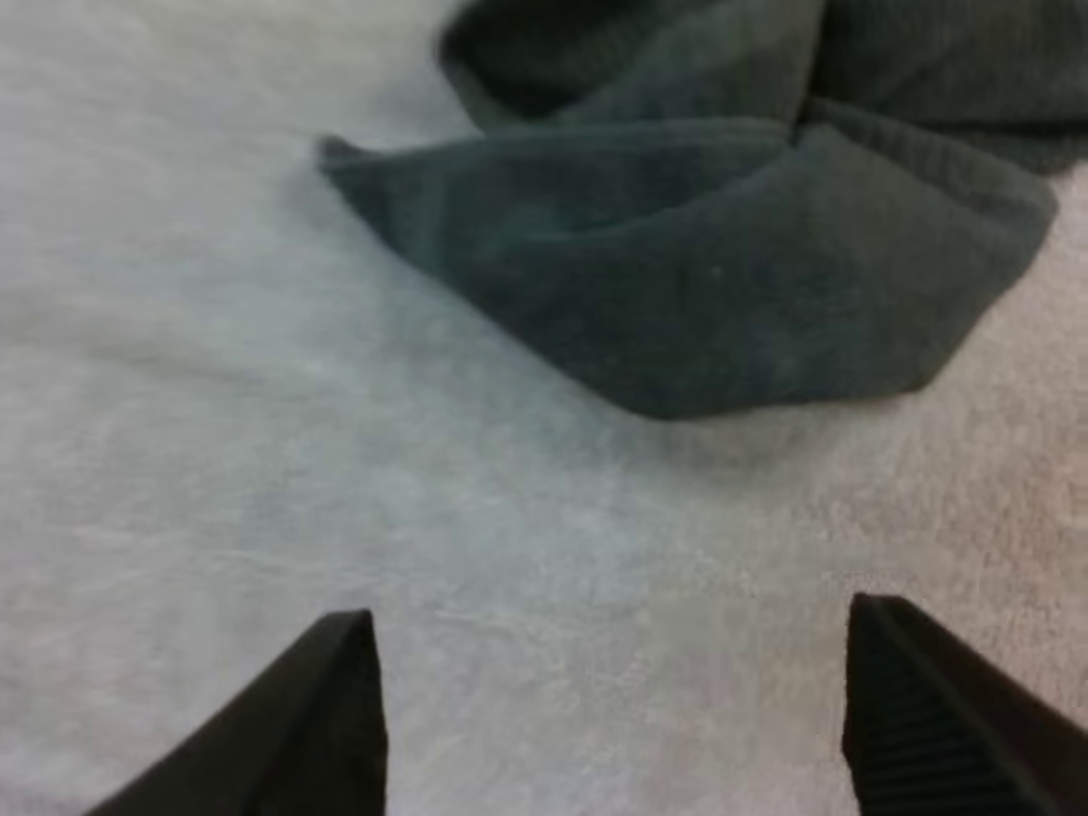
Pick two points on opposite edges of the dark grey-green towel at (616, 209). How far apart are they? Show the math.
Real size ≈ 24.0 cm
Edges: (354, 209), (1054, 209)
Size in pixels = 1054 - 354 = 700 px
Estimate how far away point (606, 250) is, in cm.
32.0
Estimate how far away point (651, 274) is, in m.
0.319
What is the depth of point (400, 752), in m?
0.333
